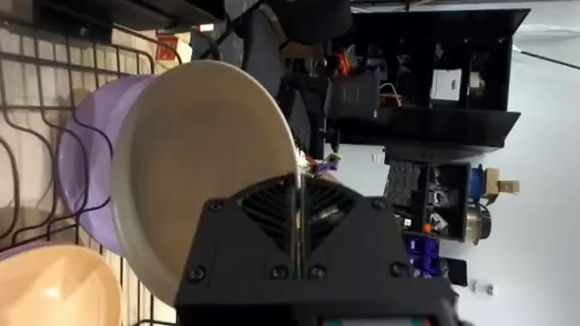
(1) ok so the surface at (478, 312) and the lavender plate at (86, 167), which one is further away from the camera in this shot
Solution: surface at (478, 312)
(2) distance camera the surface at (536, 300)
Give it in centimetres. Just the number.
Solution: 366.4
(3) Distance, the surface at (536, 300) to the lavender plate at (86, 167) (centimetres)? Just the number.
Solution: 468.6
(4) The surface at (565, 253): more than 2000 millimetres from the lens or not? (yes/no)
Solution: yes
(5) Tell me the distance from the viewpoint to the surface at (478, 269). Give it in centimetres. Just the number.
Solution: 380.5
